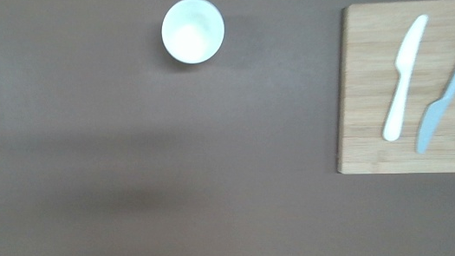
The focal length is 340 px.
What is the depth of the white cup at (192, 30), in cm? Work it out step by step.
True span ≈ 7.9 cm
Endpoints: (162, 30), (224, 30)
Span in the image = 224 - 162 = 62 px
Depth = focal length * true span / span in the image = 340 * 7.9 / 62 = 43.3 cm
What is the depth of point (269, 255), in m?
0.54
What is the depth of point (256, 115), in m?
0.50
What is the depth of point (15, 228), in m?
0.56
